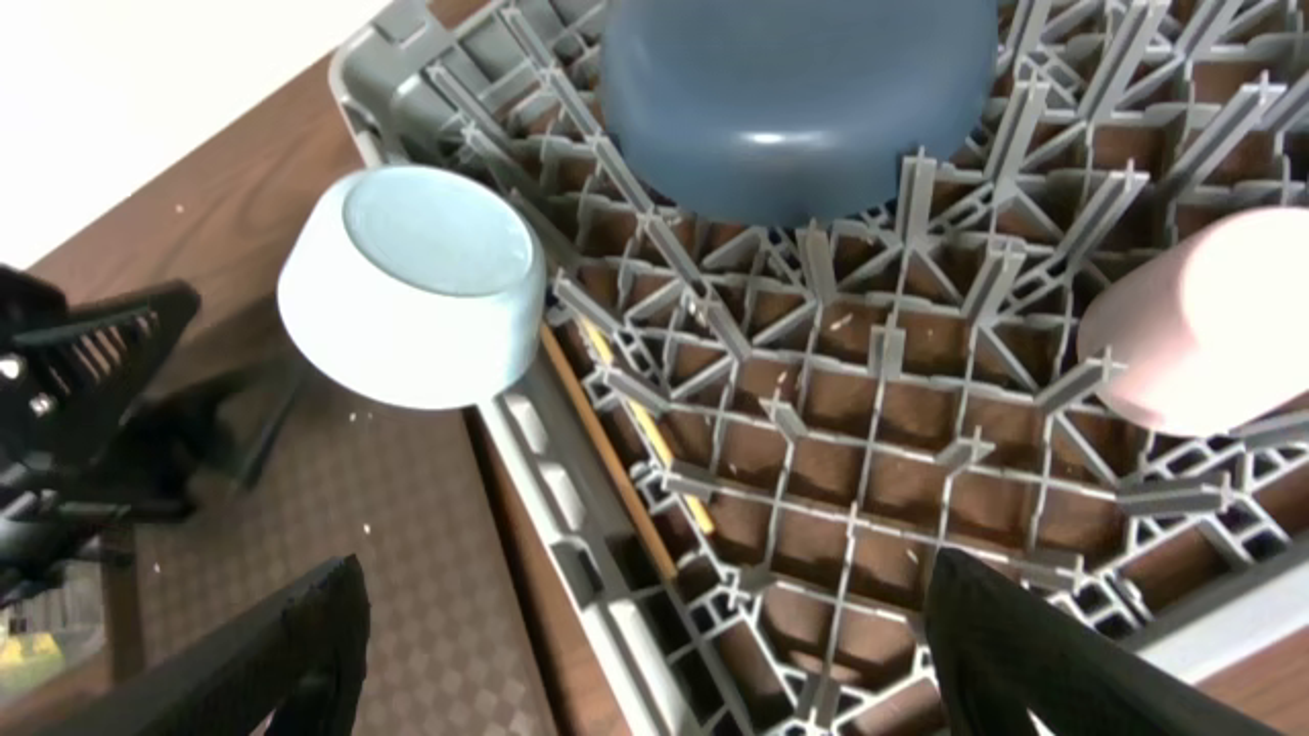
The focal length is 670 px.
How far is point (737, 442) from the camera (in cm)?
35.4
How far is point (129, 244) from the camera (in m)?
0.56
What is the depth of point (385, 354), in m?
0.27
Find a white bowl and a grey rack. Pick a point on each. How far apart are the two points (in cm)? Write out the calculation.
White bowl: pixel (412, 285), depth ≈ 25.7 cm
Grey rack: pixel (1138, 135), depth ≈ 32.1 cm
Gap in the image plane ≈ 34.0 cm
Depth gap = 32.1 − 25.7 = 6.4 cm
Distance = √(gap in the image plane² + depth gap²) = √(34.0² + 6.4²) = 34.6 cm
